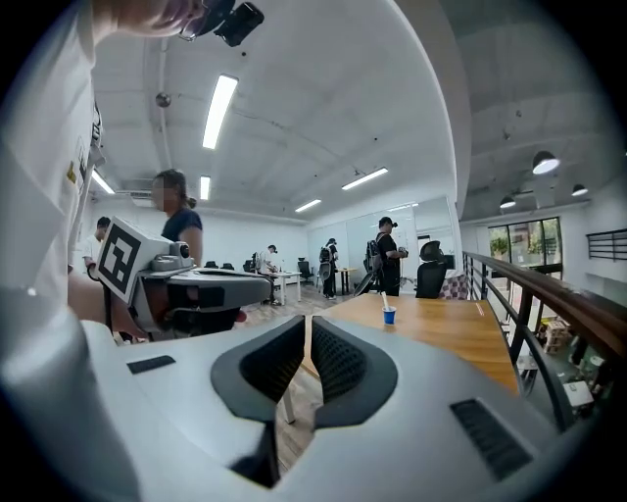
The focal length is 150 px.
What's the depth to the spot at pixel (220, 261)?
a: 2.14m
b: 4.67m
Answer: b: 4.67m
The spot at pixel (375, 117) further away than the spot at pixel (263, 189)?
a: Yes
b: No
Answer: b: No
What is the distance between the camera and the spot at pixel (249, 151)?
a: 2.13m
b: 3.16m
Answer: b: 3.16m
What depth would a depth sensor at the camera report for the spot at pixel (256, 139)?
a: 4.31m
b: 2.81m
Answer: b: 2.81m
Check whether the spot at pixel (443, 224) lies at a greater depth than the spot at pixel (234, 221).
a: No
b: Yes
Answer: a: No
